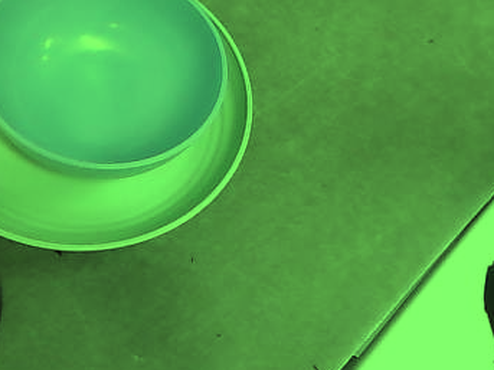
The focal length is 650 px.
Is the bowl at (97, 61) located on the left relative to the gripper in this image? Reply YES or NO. YES
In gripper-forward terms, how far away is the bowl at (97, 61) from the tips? For the fingertips to be even with the bowl at (97, 61), the arm must advance 28.1 cm.
